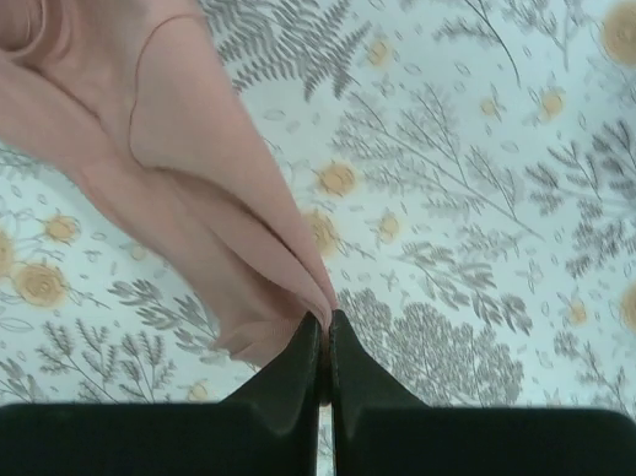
How much more forward travel do the fingers need to be level with the cloth at pixel [91, 71] (mm)? No need to be exact. Spell it out.
One hundred seventy-one millimetres.
Which way is the cloth at pixel [91, 71] from the fingertips, left or right, and how far (mm)? No need to be exact. Spell it out.
Left one hundred thirty-four millimetres.
